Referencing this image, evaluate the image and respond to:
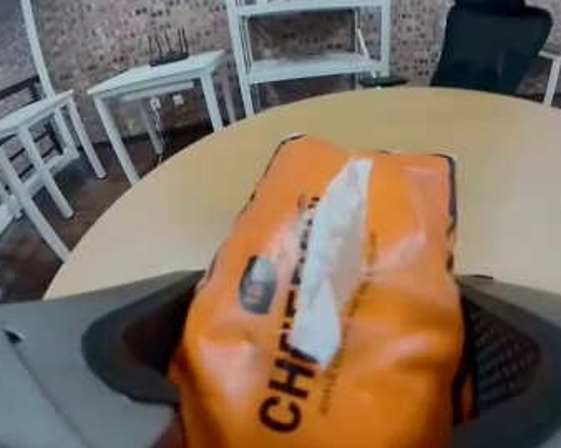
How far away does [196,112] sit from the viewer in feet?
6.880

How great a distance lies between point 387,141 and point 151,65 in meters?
1.740

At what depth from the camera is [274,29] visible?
160.0 cm

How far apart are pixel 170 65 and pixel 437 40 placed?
2242 mm

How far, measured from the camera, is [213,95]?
128.4 centimetres

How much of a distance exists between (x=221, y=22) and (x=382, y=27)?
1.283m

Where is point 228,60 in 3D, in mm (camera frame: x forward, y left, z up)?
(1797, 480, 1322)

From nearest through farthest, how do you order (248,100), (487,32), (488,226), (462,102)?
(488,226) → (462,102) → (487,32) → (248,100)

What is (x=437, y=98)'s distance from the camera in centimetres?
46.9

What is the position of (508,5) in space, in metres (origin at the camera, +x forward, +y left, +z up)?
(0.425, -0.778, 0.698)

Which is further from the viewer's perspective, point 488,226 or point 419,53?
point 419,53

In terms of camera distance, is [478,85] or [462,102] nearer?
[462,102]

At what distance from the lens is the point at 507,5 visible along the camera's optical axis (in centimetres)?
43.0

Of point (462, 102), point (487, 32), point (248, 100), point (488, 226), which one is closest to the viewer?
point (488, 226)

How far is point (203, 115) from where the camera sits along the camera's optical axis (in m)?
2.123

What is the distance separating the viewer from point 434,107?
1.448 feet

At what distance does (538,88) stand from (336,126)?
11.677ft

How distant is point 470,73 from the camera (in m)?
0.695

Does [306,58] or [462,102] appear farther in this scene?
[306,58]

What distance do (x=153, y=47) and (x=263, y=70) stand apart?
1.122 metres

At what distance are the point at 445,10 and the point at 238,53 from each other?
1.906 meters

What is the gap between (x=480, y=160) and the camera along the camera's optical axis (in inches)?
11.56

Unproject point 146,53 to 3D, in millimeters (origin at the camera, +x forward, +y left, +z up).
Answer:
(1746, 1217, 1369)
